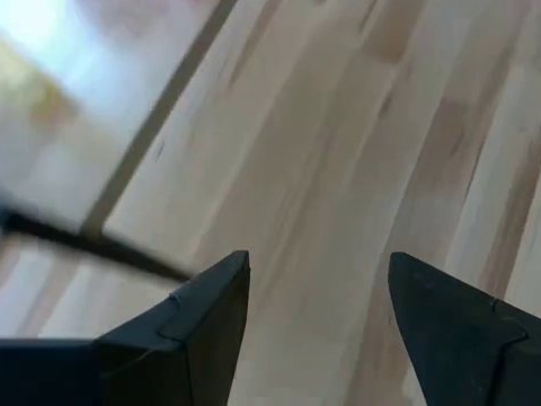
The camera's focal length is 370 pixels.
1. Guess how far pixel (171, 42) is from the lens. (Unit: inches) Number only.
14.8
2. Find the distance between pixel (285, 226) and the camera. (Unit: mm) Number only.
289
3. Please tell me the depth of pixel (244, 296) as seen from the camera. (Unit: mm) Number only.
96
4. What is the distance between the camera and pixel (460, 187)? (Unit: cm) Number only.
27.0
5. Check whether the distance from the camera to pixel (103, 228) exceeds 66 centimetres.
no
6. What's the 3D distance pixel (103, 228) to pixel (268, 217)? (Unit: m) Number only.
0.145
